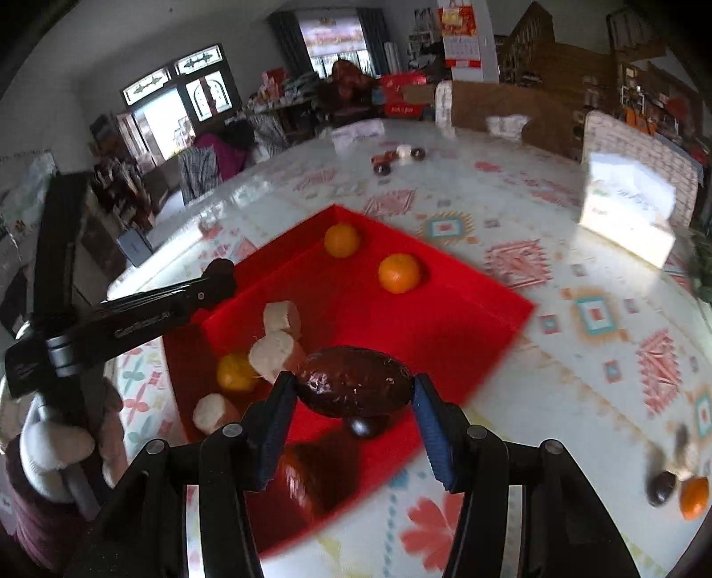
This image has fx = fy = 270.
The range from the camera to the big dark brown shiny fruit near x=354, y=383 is four inches.
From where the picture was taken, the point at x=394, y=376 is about four inches away.
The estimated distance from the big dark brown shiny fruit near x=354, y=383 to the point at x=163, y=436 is eight inches.
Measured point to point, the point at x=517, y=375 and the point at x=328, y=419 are five inches apart.
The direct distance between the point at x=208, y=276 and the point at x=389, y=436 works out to seven inches.
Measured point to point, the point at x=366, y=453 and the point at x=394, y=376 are three inches apart.
